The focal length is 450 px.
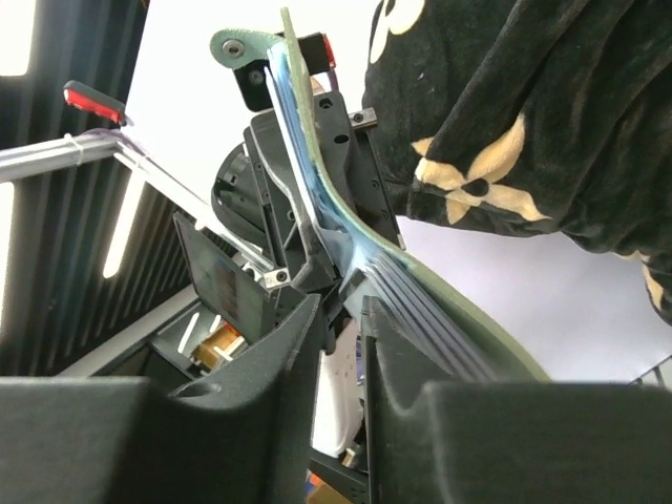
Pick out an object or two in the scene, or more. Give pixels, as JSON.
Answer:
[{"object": "holder", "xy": [425, 295]}]

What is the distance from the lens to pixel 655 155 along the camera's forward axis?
0.33 m

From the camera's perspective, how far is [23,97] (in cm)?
224.0

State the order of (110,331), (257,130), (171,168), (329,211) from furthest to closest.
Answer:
1. (110,331)
2. (171,168)
3. (257,130)
4. (329,211)

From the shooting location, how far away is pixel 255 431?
7.1cm

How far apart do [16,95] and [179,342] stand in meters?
2.81

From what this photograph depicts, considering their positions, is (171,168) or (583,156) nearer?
(583,156)

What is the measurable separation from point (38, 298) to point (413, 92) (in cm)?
359.3

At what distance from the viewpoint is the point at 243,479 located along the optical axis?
6.6cm

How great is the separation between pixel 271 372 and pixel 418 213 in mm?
465

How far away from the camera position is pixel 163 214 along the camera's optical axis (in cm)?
400.2

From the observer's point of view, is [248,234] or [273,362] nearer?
[273,362]

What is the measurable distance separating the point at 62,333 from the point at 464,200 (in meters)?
4.07

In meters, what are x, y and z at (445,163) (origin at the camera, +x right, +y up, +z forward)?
(0.106, 0.086, 0.430)

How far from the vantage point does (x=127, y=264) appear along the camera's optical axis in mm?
3956

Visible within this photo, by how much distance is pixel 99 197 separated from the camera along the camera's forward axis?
319.9cm

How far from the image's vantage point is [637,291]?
58.2 centimetres

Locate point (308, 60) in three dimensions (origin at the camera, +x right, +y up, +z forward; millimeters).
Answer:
(-16, 113, 267)
